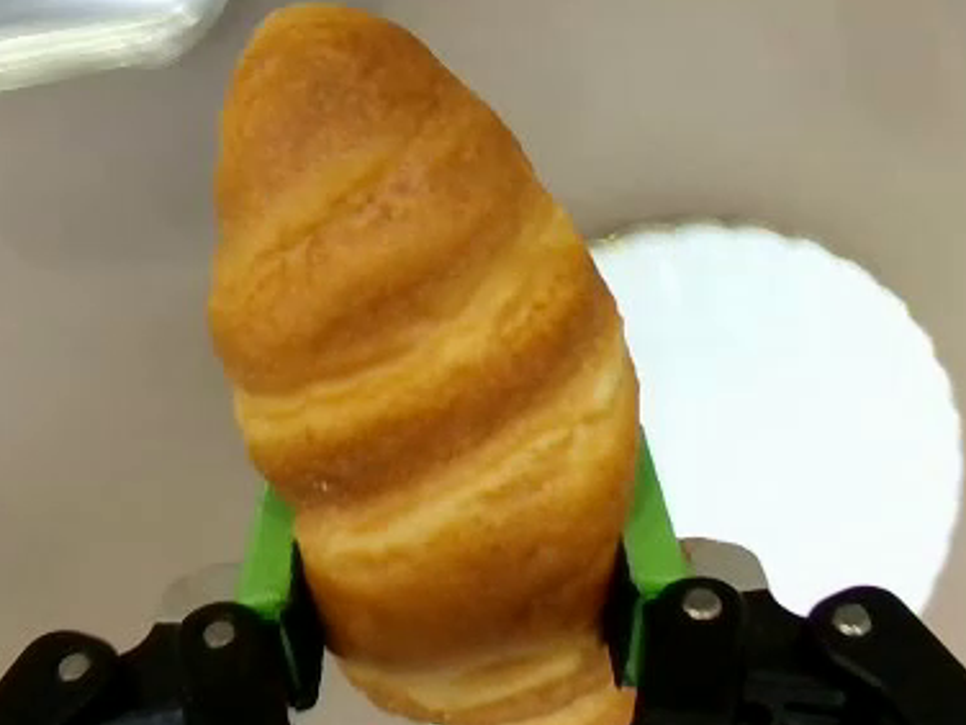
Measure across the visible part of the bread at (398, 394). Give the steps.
Physical size ≈ 5.1 cm
Endpoints: (247, 440), (621, 328)
Size in the image = √((621 - 247)² + (440 - 328)²) = 390 px
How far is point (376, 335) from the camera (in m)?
0.11
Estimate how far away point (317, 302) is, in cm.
10.9
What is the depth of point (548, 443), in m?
0.11
